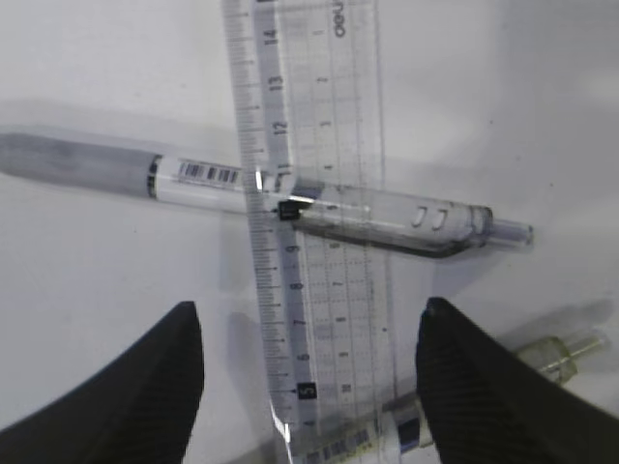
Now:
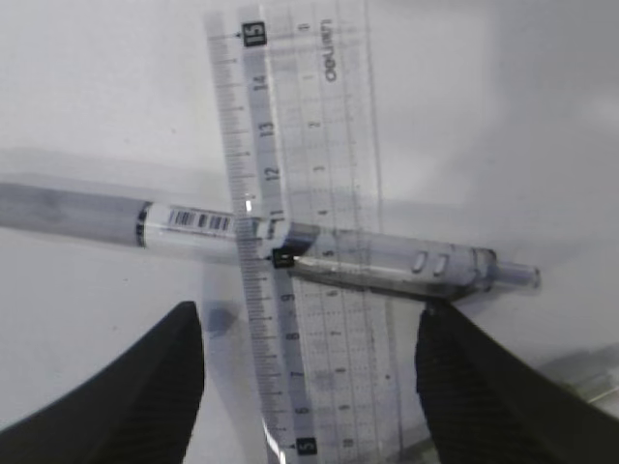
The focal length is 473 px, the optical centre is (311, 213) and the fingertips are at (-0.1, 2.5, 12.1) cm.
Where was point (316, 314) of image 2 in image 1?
[319, 265]
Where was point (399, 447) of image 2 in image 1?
[394, 395]
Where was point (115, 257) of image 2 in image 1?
[125, 209]
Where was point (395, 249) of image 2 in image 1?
[395, 205]
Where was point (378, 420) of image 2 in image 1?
[375, 368]
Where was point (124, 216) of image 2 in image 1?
[135, 168]
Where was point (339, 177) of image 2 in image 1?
[345, 133]
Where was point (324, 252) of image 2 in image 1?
[328, 206]
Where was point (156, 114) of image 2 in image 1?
[166, 67]
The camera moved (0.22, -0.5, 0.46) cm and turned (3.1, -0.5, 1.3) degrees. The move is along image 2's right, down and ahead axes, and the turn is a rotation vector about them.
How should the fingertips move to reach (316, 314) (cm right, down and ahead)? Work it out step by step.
Match in image 1: (319, 265)
Lens distortion: small
With the camera's turn undone = (319, 265) rotated by (-3.1, 0.5, -1.3) degrees = (325, 291)
Disparity in y = 291 - 314 = -23 px
Pixels from centre = 291 - 213 = 78 px
Depth = (focal length · move down - pixels from centre · move ahead) / disparity = (473 · (-0.5) - 78 · 0.46) / (-23) = (-236.5 - 35.88) / (-23) = -272.38 / (-23) = 11.8 cm
Right of the camera = (x - centre x) · depth / focal length = (316 - 311) · 11.8 / 473 = 0.1 cm
Down from the camera = (y - centre y) · depth / focal length = (314 - 213) · 11.8 / 473 = 2.5 cm
From the fingertips = (right, down, depth) - fingertips = (0.1, 2.5, 11.8) - (-0.1, 2.5, 12.1) = (0.2, 0.0, -0.3) cm
Between the fingers? yes
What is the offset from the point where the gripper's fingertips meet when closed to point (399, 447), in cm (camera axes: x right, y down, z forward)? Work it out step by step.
Match in image 1: (394, 395)
Lens distortion: small
With the camera's turn undone = (394, 395) rotated by (-3.1, 0.5, -1.3) degrees = (405, 423)
Disparity in y = 423 - 447 = -24 px
Pixels from centre = 423 - 213 = 210 px
Depth = (focal length · move down - pixels from centre · move ahead) / disparity = (473 · (-0.5) - 210 · 0.46) / (-24) = (-236.5 - 96.6) / (-24) = -333.1 / (-24) = 13.9 cm
Right of the camera = (x - centre x) · depth / focal length = (399 - 311) · 13.9 / 473 = 2.6 cm
Down from the camera = (y - centre y) · depth / focal length = (447 - 213) · 13.9 / 473 = 6.9 cm
From the fingertips = (right, down, depth) - fingertips = (2.6, 6.9, 13.9) - (-0.1, 2.5, 12.1) = (2.7, 4.4, 1.8) cm
Between the fingers? no
